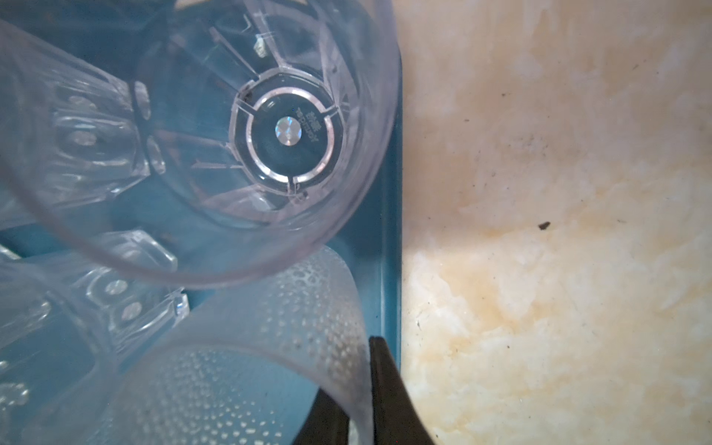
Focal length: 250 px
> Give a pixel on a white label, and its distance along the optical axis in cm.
white label not visible
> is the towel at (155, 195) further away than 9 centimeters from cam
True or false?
not in the image
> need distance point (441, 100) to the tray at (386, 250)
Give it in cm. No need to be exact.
9
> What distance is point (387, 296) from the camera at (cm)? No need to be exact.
16
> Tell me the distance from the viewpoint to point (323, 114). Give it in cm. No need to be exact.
13
